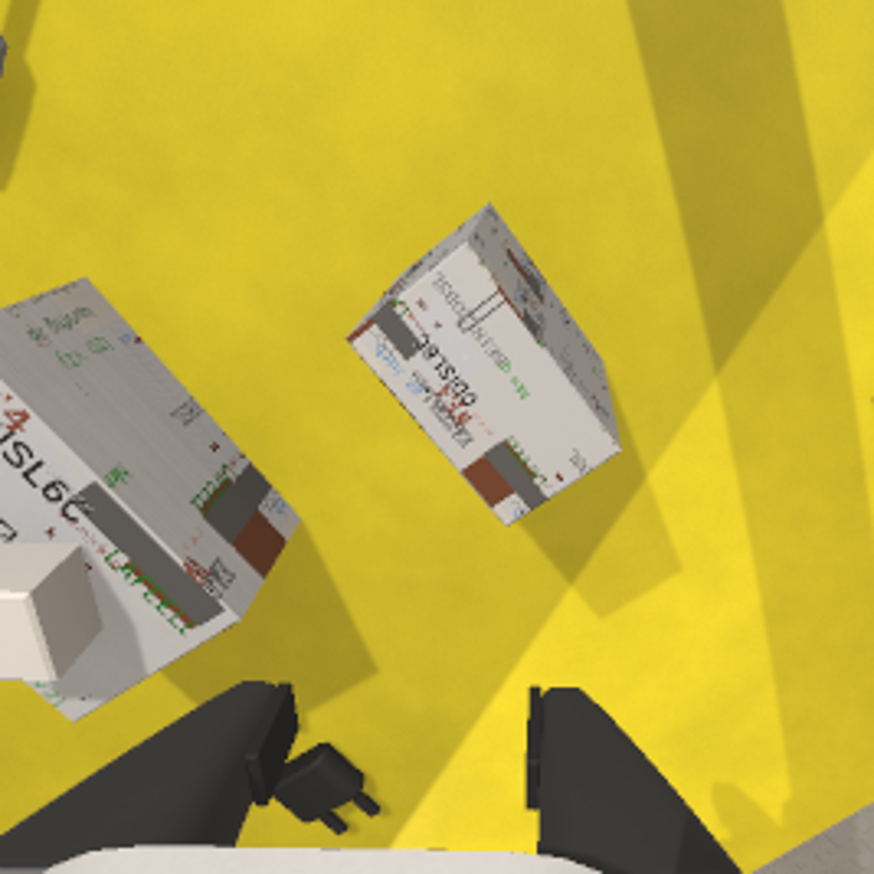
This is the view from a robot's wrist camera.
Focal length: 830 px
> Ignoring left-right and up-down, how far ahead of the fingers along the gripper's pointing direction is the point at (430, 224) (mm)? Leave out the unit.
208
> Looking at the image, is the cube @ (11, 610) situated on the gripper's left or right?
left
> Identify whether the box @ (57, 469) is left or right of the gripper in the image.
left
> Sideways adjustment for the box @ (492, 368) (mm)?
right: 6
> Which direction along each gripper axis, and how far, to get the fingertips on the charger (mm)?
left: 91, down: 204, forward: 188
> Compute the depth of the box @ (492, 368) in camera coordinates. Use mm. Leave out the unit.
225
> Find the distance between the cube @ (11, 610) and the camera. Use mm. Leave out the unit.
240
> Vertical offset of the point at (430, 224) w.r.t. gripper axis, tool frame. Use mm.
up: 50
